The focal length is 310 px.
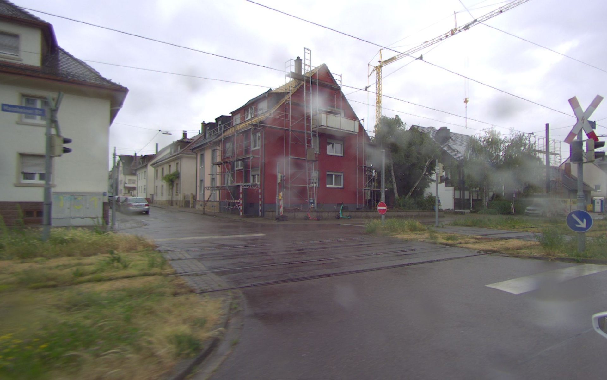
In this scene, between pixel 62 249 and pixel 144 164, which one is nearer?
pixel 62 249

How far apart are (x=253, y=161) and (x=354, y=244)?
16.2 metres

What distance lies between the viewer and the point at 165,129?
27.6 meters

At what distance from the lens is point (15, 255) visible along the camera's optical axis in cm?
737

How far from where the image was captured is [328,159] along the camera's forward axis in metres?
26.8

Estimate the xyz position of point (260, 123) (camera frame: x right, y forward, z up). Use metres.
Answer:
(-3.25, 22.46, 4.76)

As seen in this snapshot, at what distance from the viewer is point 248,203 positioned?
2512 centimetres

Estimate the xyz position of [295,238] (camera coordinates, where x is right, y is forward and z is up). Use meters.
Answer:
(-0.39, 11.14, -1.58)

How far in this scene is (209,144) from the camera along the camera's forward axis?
106ft

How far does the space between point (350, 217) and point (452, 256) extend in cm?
1532

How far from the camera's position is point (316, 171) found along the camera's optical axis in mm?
26090

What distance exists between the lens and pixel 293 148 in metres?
24.6

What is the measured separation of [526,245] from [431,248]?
10.1 feet

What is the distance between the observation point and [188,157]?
41.3 metres

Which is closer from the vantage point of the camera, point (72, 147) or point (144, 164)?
point (72, 147)

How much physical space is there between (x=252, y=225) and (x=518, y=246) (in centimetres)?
1835

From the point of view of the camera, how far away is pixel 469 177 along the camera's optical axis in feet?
121

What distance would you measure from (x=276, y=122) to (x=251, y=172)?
436cm

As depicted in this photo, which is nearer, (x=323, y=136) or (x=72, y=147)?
(x=72, y=147)

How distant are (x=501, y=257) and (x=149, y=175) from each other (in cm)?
6385

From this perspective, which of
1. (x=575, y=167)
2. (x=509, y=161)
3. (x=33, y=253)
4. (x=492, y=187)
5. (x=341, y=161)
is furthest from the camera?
(x=575, y=167)

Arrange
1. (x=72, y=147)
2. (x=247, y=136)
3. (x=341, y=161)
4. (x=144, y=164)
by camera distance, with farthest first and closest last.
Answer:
(x=144, y=164)
(x=341, y=161)
(x=247, y=136)
(x=72, y=147)

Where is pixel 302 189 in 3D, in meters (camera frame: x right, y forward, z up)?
(-0.31, 25.11, 0.25)
